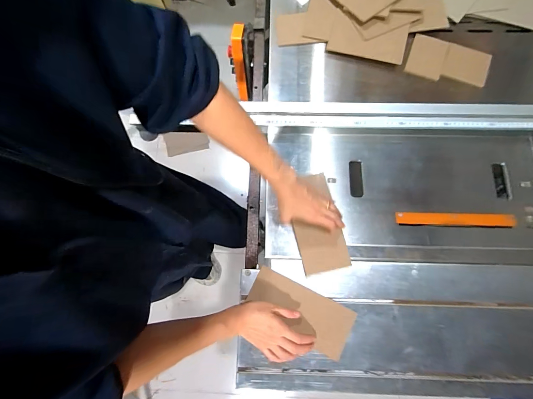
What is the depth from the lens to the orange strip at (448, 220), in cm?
61.9
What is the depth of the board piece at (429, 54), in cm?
72.2
